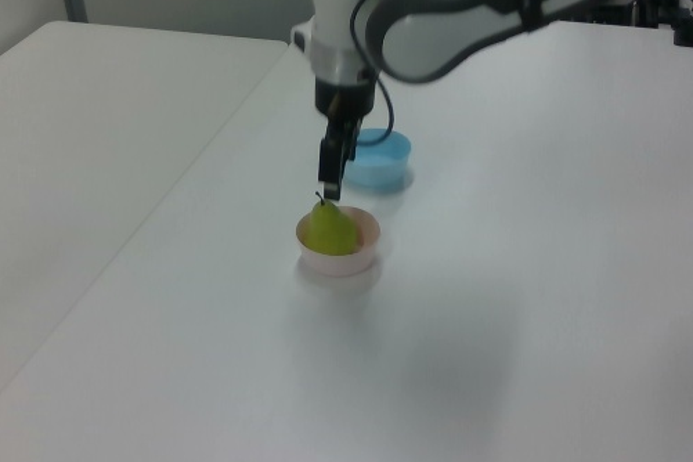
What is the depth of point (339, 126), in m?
1.03
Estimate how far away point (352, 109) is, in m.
1.02
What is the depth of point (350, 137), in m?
1.06
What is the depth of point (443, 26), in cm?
82.5
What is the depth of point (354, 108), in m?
1.02
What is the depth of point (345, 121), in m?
1.03
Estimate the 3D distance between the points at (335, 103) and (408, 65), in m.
0.17
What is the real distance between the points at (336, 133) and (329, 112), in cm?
2.8
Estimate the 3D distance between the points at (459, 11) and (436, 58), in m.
0.05
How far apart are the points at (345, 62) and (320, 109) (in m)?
0.09
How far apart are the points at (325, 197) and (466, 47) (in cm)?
31.0
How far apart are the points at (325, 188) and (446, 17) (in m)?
0.32
